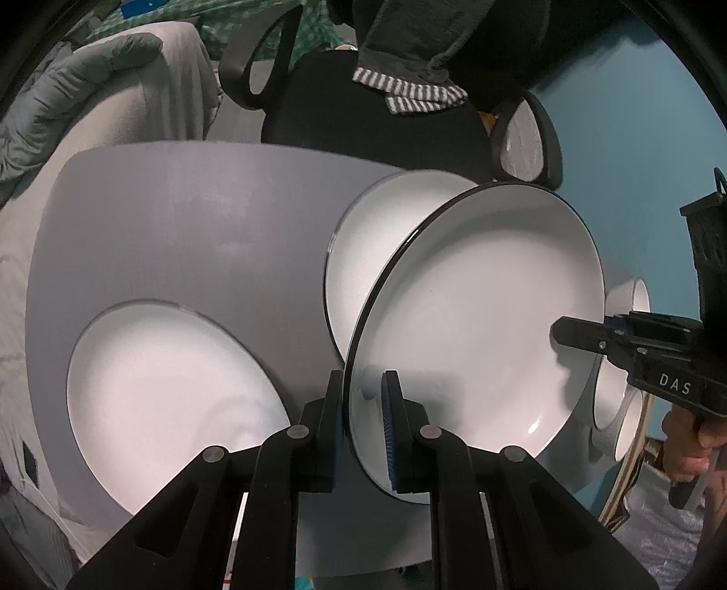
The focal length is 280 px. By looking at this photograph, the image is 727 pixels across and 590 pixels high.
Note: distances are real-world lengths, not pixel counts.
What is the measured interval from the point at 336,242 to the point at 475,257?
0.246ft

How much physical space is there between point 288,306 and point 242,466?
0.410 ft

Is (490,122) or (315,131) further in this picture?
(490,122)

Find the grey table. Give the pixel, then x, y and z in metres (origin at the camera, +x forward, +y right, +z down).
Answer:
(182, 227), at (0.160, -0.125, -0.055)

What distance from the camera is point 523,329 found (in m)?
0.14

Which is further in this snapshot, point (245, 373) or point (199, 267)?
point (199, 267)

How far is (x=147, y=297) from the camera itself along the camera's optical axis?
15.2 cm

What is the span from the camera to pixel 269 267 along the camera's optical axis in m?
0.18

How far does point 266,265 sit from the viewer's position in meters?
0.18

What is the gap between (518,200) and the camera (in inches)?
4.24

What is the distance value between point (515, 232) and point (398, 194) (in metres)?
0.08

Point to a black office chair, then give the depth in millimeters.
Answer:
[377,109], 448 millimeters

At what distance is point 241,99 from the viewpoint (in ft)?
0.97

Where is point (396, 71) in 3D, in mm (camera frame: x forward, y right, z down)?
(441, 74, -506)

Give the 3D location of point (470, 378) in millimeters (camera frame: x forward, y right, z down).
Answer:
(135, 57, 38)

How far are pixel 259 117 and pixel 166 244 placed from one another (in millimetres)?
983

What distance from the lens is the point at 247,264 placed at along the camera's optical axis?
0.567 feet

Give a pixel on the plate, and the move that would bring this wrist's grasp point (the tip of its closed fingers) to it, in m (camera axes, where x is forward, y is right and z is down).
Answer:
(542, 378), offset (0.016, 0.115, 0.011)

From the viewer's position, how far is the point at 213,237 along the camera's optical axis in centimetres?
16.6

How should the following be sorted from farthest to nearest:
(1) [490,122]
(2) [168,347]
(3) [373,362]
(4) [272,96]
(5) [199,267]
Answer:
(1) [490,122] > (4) [272,96] > (5) [199,267] > (2) [168,347] > (3) [373,362]
